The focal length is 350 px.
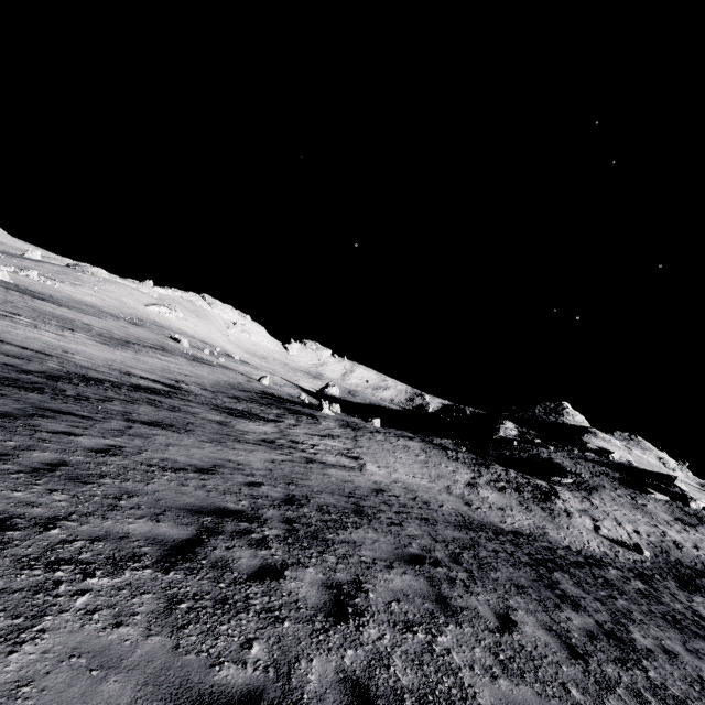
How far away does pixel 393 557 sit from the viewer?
276 inches

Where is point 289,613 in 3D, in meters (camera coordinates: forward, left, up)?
(4.03, 0.72, -2.98)

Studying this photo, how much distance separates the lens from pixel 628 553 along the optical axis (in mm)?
19203

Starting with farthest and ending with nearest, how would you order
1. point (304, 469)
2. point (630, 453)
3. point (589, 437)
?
point (630, 453) → point (589, 437) → point (304, 469)

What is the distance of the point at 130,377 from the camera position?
1859 cm

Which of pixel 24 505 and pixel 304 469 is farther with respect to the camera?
pixel 304 469

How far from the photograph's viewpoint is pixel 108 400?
12258 millimetres

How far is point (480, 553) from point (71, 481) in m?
9.59

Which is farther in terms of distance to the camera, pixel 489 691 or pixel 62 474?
pixel 62 474

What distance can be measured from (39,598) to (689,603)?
64.1 ft

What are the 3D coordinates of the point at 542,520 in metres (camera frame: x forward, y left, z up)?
(19.78, -10.66, -9.43)

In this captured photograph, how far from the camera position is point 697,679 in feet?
20.2

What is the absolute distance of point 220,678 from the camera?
285cm

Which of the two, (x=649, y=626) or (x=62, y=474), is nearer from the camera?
(x=62, y=474)

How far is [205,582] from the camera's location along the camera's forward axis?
4.06 meters

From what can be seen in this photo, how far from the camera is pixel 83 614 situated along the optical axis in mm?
3008

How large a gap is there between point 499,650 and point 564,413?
7630cm

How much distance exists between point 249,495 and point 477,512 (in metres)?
13.1

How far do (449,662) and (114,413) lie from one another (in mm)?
10868

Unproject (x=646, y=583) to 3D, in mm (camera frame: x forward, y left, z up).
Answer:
(13945, -11614, -9130)

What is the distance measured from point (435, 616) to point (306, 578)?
1.99 metres

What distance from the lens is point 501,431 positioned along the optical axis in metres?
55.0

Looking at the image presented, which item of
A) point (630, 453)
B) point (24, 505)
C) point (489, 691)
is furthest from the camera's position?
point (630, 453)
